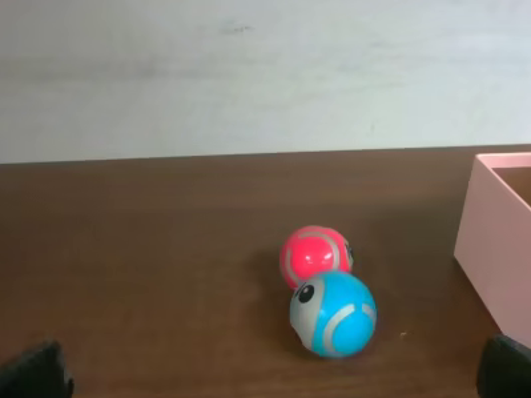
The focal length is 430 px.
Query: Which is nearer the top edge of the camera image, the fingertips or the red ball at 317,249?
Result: The red ball at 317,249 is nearer the top of the camera image than the fingertips.
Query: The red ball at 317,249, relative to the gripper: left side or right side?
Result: Right, as far as I can tell.
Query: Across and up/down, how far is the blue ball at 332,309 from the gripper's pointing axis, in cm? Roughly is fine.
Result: It's 3 cm to the right and 11 cm down.
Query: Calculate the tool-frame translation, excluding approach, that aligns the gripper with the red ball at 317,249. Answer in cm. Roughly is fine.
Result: The in-plane displacement from the gripper axis to the red ball at 317,249 amounts to 3 cm to the right and 10 cm down.
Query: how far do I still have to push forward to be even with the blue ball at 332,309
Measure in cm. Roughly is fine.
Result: 15 cm.
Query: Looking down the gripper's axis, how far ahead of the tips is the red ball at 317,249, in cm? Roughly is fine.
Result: 21 cm in the pointing direction.
